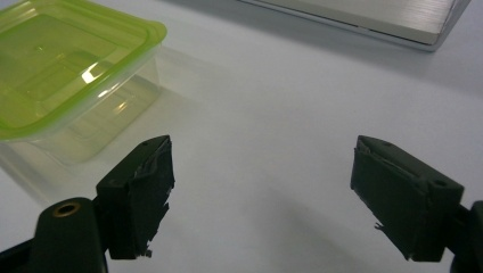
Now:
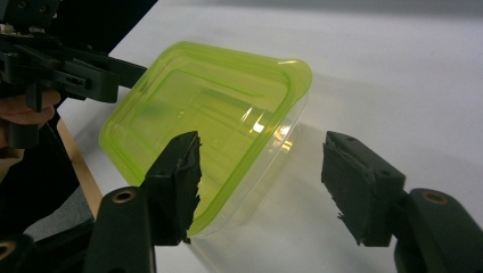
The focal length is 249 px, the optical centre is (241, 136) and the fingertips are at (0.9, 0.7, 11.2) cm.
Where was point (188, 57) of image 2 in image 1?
[64, 8]
